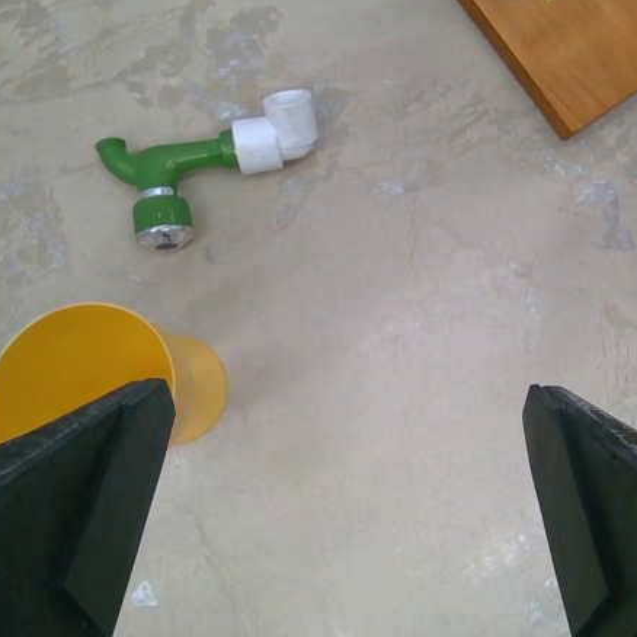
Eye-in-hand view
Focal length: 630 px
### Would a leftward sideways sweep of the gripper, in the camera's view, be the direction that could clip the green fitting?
Yes

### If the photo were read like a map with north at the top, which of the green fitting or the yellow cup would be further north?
The green fitting

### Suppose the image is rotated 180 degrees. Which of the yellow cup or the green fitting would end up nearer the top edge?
The yellow cup

